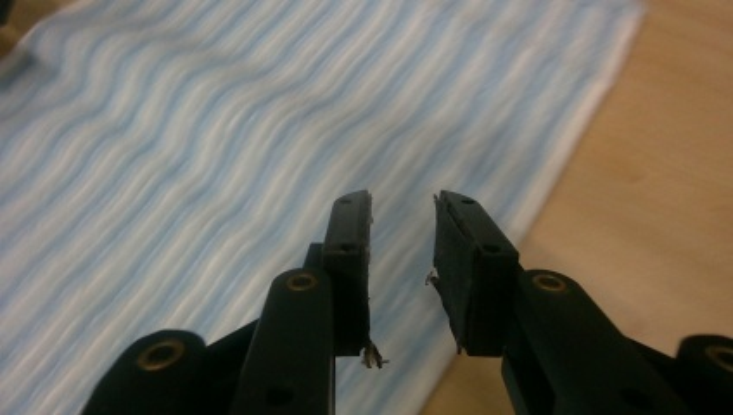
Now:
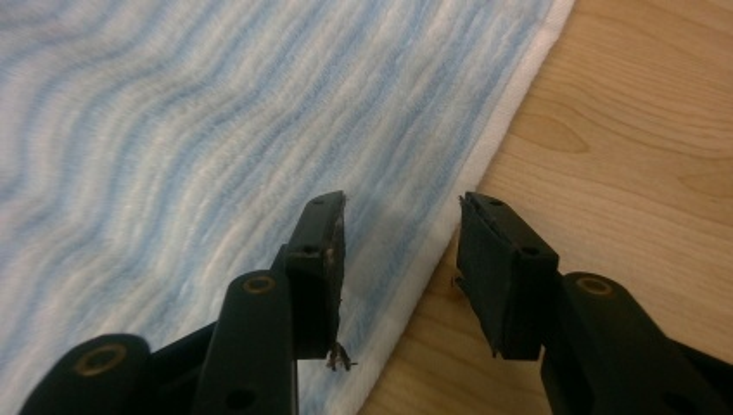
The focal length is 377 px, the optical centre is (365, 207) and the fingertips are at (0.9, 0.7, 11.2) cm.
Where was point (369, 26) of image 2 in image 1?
[460, 69]
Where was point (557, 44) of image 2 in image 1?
[612, 90]
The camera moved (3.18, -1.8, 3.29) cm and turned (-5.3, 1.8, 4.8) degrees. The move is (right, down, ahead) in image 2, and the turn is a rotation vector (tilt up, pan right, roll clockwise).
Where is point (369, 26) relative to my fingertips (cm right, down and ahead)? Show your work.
In image 1: (460, 69)
Lens distortion: small
Corrected for the turn = (460, 69) rotated by (5.3, -1.8, -4.8) degrees = (437, 22)
Disparity in x = 437 − 369 = 68 px
Pixels from centre = 437 − 365 = 72 px
Depth = (focal length × move right − pixels from centre × move ahead) / disparity = (377 × 3.18 − 72 × 3.29) / 68 = (1198.86 − 236.88) / 68 = 961.98 / 68 = 14.1 cm
Right of the camera = (x − centre x) × depth / focal length = (369 − 365) × 14.1 / 377 = 0.1 cm
Down from the camera = (y − centre y) × depth / focal length = (26 − 207) × 14.1 / 377 = -6.8 cm
Offset = (right, down, depth) − fingertips = (0.1, -6.8, 14.1) − (0.9, 0.7, 11.2) = (-0.8, -7.5, 2.9) cm
Would closing now pinch that exact spot? no
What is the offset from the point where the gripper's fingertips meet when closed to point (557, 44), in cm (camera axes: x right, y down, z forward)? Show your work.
In image 1: (612, 90)
Lens distortion: small
Corrected for the turn = (612, 90) rotated by (5.3, -1.8, -4.8) degrees = (592, 33)
Disparity in x = 592 − 557 = 35 px
Pixels from centre = 592 − 365 = 227 px
Depth = (focal length × move right − pixels from centre × move ahead) / disparity = (377 × 3.18 − 227 × 3.29) / 35 = (1198.86 − 746.83) / 35 = 452.03 / 35 = 12.9 cm
Right of the camera = (x − centre x) × depth / focal length = (557 − 365) × 12.9 / 377 = 6.6 cm
Down from the camera = (y − centre y) × depth / focal length = (44 − 207) × 12.9 / 377 = -5.6 cm
Offset = (right, down, depth) − fingertips = (6.6, -5.6, 12.9) − (0.9, 0.7, 11.2) = (5.7, -6.3, 1.7) cm
Would closing now pinch that exact spot? no
